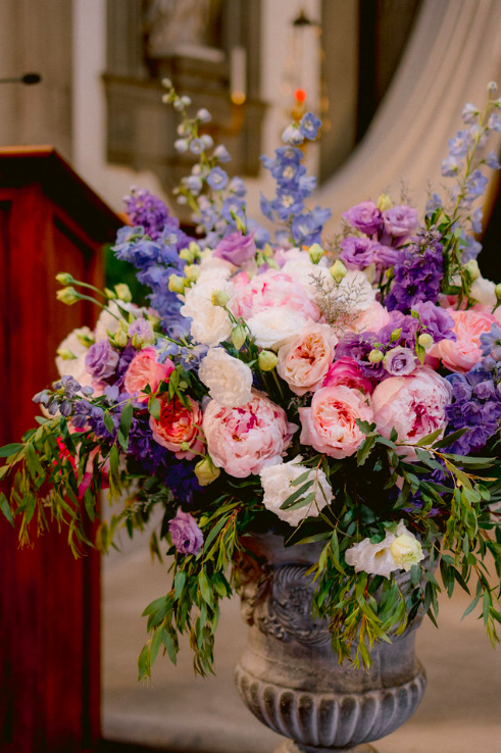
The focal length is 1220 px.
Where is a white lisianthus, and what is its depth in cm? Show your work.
Pixel: (386, 553)
Opposite edges: (346, 562), (420, 546)
Apparent span = sqrt((420 - 346)**2 + (562 - 546)**2) = 76 px
Actual span ~ 7.9 cm
Depth = focal length * actual span / apparent span = 1220 * 7.9 / 76 = 126.8 cm
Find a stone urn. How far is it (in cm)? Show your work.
Pixel: (311, 664)
Opposite edges: (246, 570), (374, 738)
Apparent span = sqrt((374 - 246)**2 + (738 - 570)**2) = 211 px
Actual span ~ 25.2 cm
Depth = focal length * actual span / apparent span = 1220 * 25.2 / 211 = 145.7 cm
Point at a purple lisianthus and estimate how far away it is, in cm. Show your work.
Pixel: (186, 533)
Opposite edges: (178, 509), (193, 553)
Apparent span = sqrt((193 - 178)**2 + (553 - 509)**2) = 46 px
Actual span ~ 5.1 cm
Depth = focal length * actual span / apparent span = 1220 * 5.1 / 46 = 135.3 cm
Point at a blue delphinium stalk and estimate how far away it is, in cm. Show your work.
Pixel: (294, 189)
Opposite edges: (294, 123), (296, 245)
Apparent span = sqrt((296 - 294)**2 + (245 - 123)**2) = 122 px
Actual span ~ 15.3 cm
Depth = focal length * actual span / apparent span = 1220 * 15.3 / 122 = 153.0 cm
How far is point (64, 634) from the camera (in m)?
1.72
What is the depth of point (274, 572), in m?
1.45
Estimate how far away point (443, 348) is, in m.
1.34
